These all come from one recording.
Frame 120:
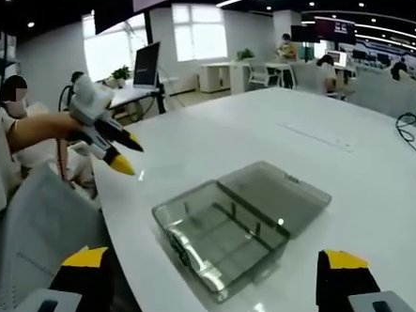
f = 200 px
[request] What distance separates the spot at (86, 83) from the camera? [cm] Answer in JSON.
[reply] {"answer_cm": 28.1}
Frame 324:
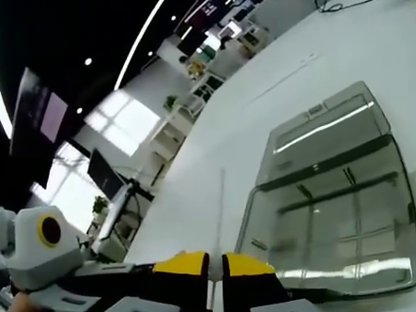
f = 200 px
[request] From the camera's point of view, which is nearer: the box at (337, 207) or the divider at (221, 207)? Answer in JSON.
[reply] {"answer": "box"}
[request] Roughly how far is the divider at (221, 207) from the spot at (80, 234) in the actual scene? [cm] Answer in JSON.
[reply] {"answer_cm": 457.6}
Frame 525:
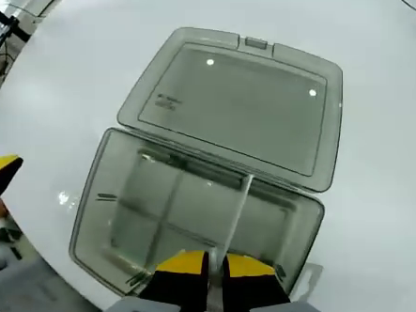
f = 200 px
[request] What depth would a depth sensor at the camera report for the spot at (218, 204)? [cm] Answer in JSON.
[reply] {"answer_cm": 15.7}
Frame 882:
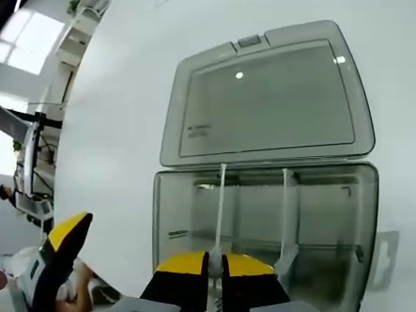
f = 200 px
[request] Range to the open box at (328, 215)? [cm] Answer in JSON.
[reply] {"answer_cm": 12.3}
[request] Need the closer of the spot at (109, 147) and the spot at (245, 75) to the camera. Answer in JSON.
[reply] {"answer": "spot at (245, 75)"}
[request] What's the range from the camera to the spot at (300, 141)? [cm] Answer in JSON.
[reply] {"answer_cm": 12.0}
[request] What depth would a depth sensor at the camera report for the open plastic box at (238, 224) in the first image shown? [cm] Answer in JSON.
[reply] {"answer_cm": 29.3}
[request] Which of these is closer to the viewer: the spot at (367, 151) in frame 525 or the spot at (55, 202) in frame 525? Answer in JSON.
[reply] {"answer": "spot at (367, 151) in frame 525"}
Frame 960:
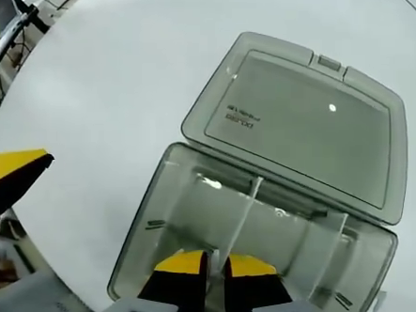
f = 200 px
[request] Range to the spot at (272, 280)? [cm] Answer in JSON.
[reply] {"answer_cm": 7.2}
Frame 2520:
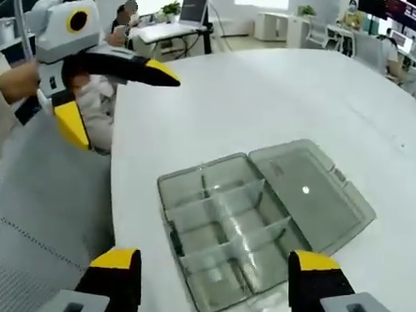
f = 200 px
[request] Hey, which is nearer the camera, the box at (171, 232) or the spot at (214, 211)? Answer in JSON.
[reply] {"answer": "box at (171, 232)"}
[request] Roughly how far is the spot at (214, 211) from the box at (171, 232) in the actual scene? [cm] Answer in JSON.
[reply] {"answer_cm": 5.8}
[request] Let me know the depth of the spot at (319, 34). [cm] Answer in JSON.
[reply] {"answer_cm": 254.7}
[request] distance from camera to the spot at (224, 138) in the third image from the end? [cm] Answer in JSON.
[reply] {"answer_cm": 15.4}
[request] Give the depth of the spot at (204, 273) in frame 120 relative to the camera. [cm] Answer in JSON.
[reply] {"answer_cm": 22.2}
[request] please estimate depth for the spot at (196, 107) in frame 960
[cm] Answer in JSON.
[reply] {"answer_cm": 13.1}
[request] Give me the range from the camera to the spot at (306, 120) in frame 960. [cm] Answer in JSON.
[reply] {"answer_cm": 12.6}
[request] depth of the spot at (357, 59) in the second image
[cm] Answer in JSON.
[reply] {"answer_cm": 25.3}
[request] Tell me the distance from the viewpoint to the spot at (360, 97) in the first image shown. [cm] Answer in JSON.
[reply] {"answer_cm": 84.4}
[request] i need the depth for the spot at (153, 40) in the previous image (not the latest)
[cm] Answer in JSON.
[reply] {"answer_cm": 21.6}
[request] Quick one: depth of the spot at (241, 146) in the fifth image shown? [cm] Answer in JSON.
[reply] {"answer_cm": 12.6}
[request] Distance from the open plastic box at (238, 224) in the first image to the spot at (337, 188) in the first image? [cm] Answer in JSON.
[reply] {"answer_cm": 21.4}
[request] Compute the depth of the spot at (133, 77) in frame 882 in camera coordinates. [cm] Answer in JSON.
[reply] {"answer_cm": 31.5}
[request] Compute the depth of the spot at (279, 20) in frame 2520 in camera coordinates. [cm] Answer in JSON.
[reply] {"answer_cm": 358.3}
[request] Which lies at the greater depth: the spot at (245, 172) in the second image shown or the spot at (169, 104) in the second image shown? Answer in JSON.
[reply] {"answer": "spot at (169, 104) in the second image shown"}
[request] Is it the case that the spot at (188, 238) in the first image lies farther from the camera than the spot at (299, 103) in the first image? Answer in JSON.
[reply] {"answer": false}
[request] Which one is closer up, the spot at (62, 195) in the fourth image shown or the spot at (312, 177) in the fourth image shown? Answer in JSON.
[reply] {"answer": "spot at (312, 177) in the fourth image shown"}
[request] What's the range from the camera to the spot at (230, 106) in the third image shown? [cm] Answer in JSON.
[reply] {"answer_cm": 14.8}
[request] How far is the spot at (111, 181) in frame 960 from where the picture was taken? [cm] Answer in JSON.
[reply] {"answer_cm": 17.1}
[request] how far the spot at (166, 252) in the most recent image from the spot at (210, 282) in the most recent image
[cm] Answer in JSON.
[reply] {"answer_cm": 6.3}
